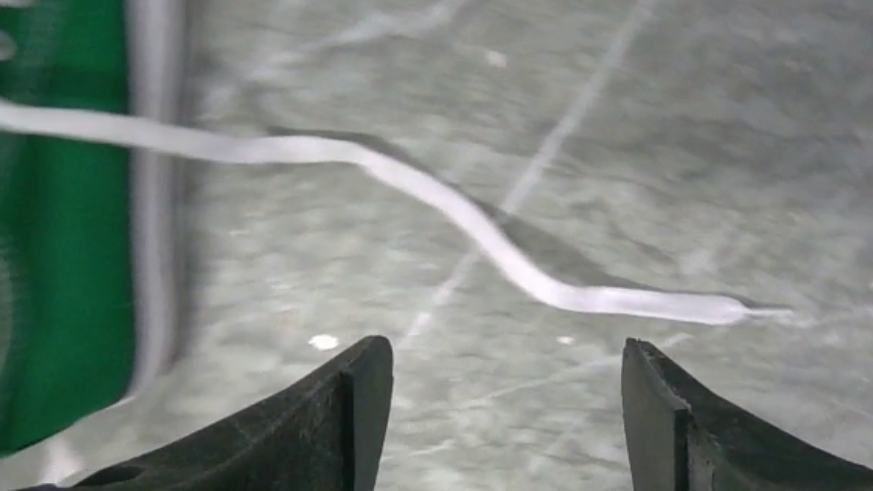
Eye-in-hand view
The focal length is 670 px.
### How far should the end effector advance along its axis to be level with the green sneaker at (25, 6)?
11.4 centimeters

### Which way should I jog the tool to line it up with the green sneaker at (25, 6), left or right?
Left

